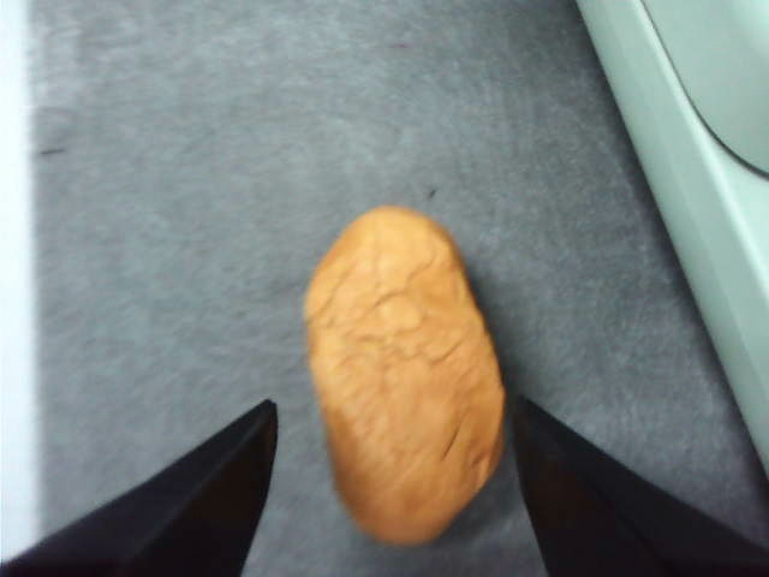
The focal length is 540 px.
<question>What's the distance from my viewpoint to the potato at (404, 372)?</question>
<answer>about 137 millimeters</answer>
